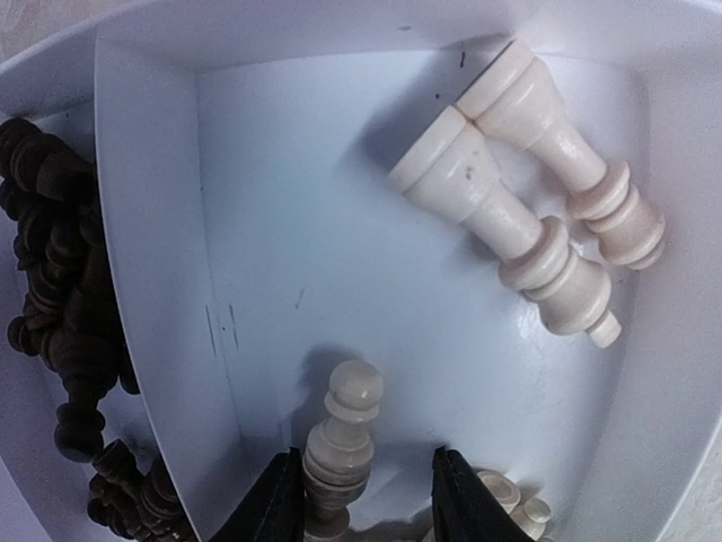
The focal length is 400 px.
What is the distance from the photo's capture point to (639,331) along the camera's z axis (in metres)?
0.076

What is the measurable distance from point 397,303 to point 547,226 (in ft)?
0.113

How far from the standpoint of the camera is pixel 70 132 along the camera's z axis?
3.18 inches

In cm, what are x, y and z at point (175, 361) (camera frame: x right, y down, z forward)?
(-3.7, 1.8, 7.1)

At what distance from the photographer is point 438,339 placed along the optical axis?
8.5 cm

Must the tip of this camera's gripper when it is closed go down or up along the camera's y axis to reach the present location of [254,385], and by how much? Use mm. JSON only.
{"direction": "up", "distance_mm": 23}

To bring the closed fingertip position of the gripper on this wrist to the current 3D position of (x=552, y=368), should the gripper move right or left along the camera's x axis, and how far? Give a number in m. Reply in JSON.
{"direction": "right", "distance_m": 0.043}

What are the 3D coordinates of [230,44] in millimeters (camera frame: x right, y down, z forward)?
(-23, -40, 60)

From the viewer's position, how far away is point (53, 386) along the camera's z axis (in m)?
0.104

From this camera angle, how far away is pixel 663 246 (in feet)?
0.202

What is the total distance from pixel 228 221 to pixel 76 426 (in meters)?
0.055

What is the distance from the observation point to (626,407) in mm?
80

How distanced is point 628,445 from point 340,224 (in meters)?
0.089

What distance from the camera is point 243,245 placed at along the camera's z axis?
0.275ft

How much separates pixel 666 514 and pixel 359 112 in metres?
0.108

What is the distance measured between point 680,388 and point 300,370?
86 mm

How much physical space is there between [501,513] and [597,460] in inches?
1.84

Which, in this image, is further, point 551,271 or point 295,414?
point 295,414

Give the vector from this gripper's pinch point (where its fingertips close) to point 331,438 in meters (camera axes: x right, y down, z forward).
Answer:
(-0.008, -0.014, -0.011)

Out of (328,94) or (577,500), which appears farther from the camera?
(577,500)

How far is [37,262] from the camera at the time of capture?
7.8cm

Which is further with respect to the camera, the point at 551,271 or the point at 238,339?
the point at 238,339

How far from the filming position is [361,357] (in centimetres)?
8.8

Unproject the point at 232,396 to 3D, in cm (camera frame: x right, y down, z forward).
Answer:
(-3.3, 3.2, 9.5)

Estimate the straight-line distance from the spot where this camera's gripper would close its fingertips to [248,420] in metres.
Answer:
0.033
